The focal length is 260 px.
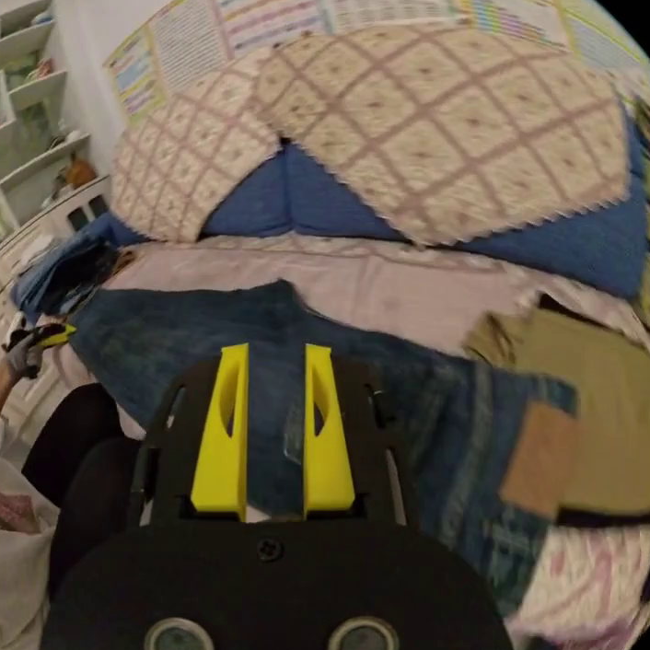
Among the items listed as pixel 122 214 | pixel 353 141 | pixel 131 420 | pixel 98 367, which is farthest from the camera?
pixel 122 214

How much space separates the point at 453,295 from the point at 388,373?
0.347m

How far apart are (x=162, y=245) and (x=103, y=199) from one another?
1.372 metres

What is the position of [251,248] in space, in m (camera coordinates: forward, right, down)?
(1.040, -0.300, -0.328)

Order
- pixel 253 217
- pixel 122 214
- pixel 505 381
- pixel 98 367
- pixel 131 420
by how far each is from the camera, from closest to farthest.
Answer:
pixel 505 381 → pixel 131 420 → pixel 98 367 → pixel 253 217 → pixel 122 214

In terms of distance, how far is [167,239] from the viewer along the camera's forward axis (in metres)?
1.249

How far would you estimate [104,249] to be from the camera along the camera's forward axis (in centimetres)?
107.7

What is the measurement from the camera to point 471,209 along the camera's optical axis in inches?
27.12

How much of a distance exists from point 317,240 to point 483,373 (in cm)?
77.6

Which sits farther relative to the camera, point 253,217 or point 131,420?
point 253,217

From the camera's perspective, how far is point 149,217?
119.5cm

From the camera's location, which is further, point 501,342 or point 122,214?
point 122,214

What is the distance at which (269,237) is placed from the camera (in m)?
1.089

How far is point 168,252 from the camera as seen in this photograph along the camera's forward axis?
1.166 m

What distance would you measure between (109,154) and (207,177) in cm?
176.1

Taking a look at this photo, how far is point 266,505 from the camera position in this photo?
350mm

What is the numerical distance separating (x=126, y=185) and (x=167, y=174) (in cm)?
48.5

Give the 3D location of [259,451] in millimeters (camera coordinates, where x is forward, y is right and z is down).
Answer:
(418, -114, 226)

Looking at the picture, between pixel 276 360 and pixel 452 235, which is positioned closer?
pixel 276 360

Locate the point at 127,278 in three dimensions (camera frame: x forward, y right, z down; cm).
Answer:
(104.2, -96.9, -25.6)

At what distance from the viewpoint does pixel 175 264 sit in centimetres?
104.4

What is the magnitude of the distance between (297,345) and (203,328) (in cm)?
29.2

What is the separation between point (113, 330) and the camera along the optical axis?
0.739 meters
